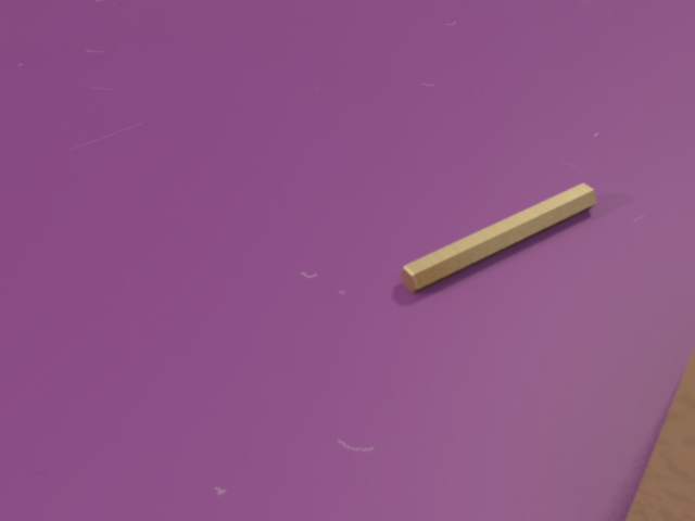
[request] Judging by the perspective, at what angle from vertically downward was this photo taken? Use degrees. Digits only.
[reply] 49
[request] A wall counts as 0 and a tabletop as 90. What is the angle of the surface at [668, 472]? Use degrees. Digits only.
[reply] 0
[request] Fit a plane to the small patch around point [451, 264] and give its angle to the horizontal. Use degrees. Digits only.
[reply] 60
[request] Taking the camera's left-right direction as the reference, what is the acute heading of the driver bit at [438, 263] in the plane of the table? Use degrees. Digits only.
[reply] 32
